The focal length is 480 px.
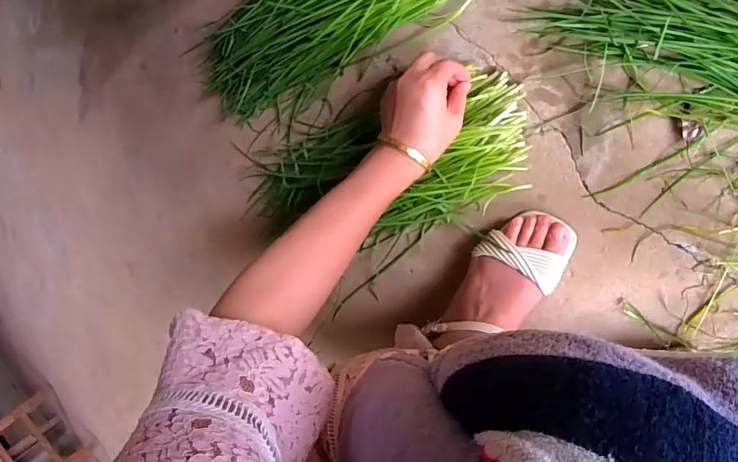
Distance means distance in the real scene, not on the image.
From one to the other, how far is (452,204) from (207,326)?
0.995ft

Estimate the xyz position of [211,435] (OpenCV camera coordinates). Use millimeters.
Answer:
(-75, 92, 196)

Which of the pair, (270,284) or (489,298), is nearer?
(270,284)

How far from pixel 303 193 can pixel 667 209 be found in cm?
41.1

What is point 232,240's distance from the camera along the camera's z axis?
0.680 meters

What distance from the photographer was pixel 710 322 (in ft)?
1.397

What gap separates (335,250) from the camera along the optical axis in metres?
0.387

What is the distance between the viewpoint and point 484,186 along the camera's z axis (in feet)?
1.550

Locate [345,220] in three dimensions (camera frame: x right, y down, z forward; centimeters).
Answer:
(-2.0, -0.9, 39.1)

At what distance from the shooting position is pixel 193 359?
25.9 centimetres

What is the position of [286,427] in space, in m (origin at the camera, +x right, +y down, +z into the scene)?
(-0.049, 0.110, 0.250)

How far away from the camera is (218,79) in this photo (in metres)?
0.571

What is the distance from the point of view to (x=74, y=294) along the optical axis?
1011 millimetres

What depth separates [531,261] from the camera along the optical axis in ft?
1.492

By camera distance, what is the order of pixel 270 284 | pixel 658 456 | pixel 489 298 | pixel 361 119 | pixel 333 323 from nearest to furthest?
pixel 658 456, pixel 270 284, pixel 489 298, pixel 361 119, pixel 333 323

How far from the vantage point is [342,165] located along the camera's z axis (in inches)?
20.50

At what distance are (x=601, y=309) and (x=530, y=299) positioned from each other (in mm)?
99

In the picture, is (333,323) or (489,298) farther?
(333,323)

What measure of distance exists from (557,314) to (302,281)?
1.006ft

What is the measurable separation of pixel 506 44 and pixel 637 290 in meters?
0.300

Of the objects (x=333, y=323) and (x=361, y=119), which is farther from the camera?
(x=333, y=323)

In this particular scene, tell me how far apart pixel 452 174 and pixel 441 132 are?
57mm

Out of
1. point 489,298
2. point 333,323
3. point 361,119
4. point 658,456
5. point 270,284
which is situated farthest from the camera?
point 333,323
